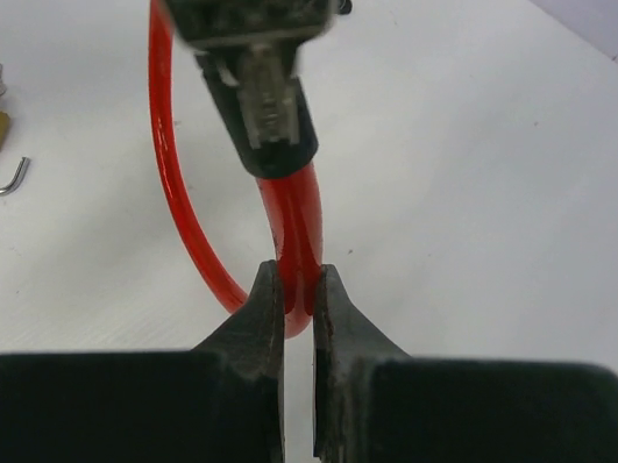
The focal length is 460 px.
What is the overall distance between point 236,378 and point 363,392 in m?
0.014

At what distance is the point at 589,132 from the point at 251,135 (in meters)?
0.459

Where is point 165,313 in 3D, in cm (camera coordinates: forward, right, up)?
(29.5, -9.3, -5.3)

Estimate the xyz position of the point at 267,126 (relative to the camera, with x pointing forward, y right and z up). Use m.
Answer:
(0.085, -0.008, 0.020)

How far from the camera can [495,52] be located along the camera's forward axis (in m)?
0.468

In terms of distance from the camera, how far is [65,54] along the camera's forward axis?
0.371 metres

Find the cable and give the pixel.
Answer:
(298,243)

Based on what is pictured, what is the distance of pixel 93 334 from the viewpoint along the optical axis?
0.923 ft

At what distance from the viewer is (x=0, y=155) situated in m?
0.321

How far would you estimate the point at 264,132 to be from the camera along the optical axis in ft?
0.281

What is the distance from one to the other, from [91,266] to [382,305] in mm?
199

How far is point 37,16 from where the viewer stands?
15.07 inches

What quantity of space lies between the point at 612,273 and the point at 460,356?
161mm

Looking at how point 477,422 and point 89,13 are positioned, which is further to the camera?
point 89,13

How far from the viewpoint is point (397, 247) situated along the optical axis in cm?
34.6

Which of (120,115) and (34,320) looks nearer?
(34,320)

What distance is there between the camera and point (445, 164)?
39.0cm

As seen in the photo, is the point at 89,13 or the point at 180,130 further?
the point at 89,13
